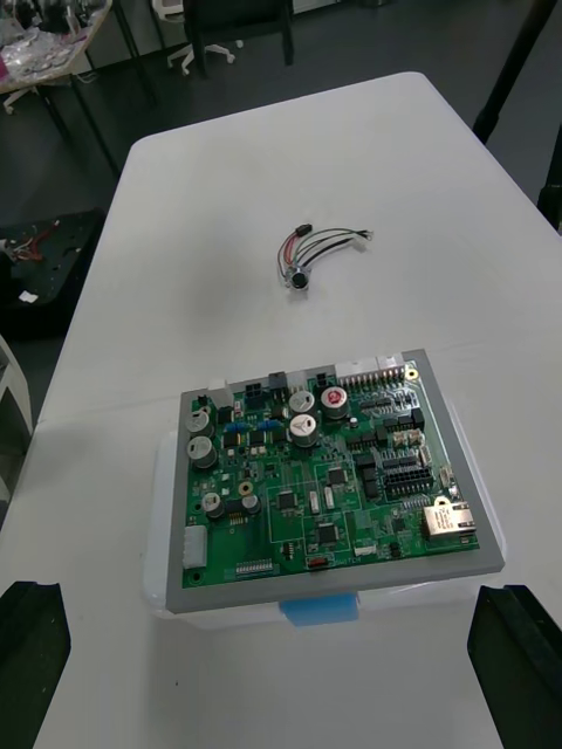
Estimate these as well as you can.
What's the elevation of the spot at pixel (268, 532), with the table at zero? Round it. Its height is 14 centimeters.
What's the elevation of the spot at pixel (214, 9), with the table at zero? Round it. Its height is 31 centimeters.
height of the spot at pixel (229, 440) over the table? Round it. Its height is 15 centimeters.
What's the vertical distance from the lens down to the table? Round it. The camera is at 41 centimeters.
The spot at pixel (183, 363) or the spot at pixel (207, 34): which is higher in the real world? The spot at pixel (207, 34) is higher.
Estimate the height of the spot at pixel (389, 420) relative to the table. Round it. Its height is 15 centimeters.
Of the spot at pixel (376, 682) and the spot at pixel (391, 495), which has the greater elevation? The spot at pixel (391, 495) is higher.
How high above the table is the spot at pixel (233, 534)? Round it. Its height is 14 centimeters.
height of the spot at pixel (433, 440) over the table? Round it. It's 15 centimeters up.
